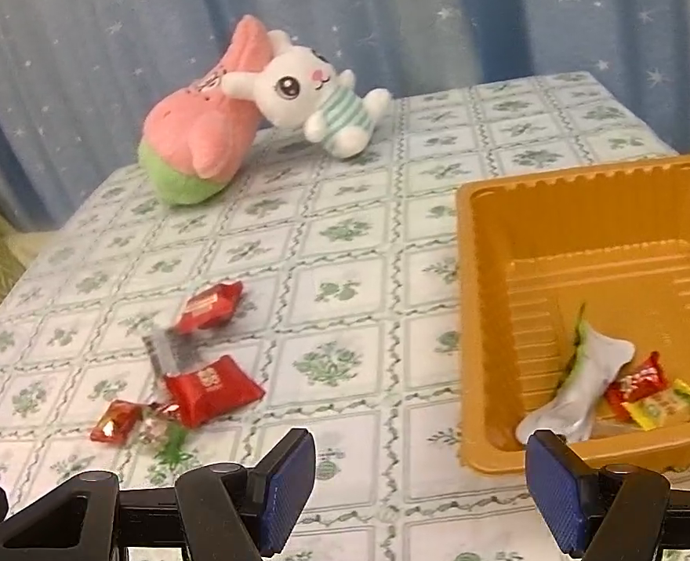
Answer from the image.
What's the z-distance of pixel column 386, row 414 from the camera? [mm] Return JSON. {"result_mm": 374}
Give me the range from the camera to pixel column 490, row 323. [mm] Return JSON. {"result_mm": 351}
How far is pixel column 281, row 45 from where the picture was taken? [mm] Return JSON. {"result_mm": 707}
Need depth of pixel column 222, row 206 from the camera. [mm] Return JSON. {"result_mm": 698}
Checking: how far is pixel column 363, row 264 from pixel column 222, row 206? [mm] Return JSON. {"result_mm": 257}
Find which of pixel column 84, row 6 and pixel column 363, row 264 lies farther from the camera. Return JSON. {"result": "pixel column 84, row 6"}
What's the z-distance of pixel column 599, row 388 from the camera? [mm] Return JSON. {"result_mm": 317}
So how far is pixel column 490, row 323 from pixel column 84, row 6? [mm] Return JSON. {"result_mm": 1100}
